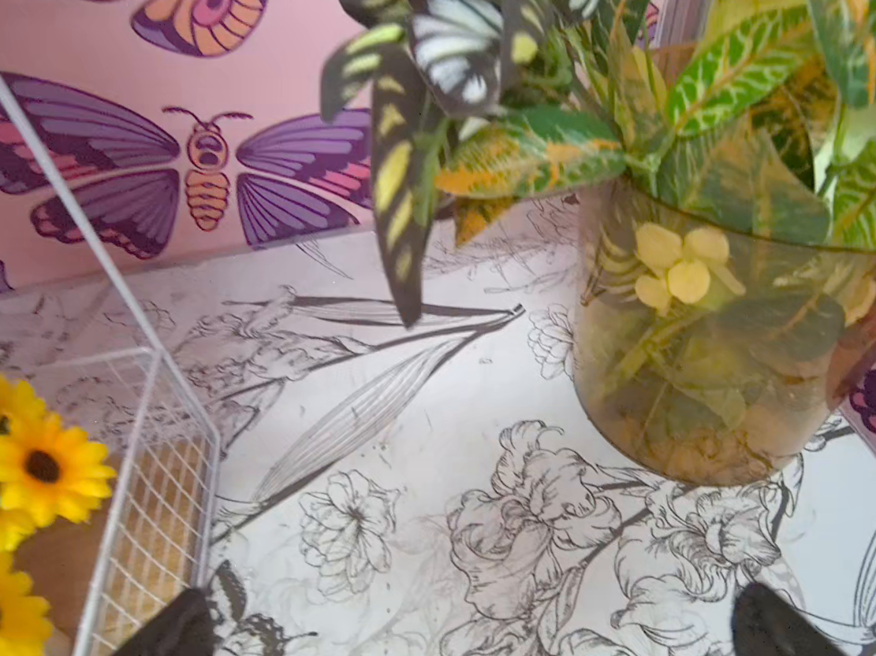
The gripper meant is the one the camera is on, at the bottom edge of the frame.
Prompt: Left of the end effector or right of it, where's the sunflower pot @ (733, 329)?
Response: right

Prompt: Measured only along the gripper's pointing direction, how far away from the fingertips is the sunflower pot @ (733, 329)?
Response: 128 millimetres

